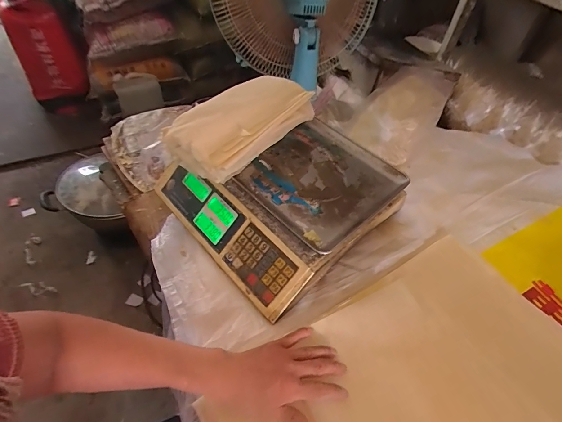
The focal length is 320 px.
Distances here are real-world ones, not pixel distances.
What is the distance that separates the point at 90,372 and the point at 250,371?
170 millimetres

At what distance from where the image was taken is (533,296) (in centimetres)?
52.3

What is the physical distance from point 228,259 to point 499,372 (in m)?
0.41

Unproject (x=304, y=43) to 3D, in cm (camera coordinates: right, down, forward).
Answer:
(5.3, -38.5, 72.9)

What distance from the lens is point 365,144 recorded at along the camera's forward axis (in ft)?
2.26

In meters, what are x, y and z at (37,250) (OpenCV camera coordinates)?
(-0.868, 0.140, 1.128)

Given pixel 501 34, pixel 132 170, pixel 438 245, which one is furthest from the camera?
pixel 501 34

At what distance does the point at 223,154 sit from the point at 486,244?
0.49m

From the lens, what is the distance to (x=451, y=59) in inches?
38.35

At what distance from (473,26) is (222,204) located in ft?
4.52

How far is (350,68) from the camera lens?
3.234 ft

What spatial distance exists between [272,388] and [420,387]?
0.693 ft

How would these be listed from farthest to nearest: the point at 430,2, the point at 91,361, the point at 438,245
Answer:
1. the point at 430,2
2. the point at 438,245
3. the point at 91,361

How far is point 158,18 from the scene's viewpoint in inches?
55.08

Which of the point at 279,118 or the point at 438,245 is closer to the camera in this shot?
the point at 279,118

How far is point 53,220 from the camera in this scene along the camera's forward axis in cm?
125.0

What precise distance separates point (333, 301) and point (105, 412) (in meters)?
0.77

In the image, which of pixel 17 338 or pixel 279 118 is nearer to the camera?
pixel 17 338

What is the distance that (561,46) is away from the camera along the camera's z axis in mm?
1008

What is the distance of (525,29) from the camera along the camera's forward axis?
109.5 cm

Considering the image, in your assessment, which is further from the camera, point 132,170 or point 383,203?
point 132,170

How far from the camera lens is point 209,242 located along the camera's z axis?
1.706 ft

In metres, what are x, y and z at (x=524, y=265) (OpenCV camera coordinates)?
(0.423, 0.095, 0.551)
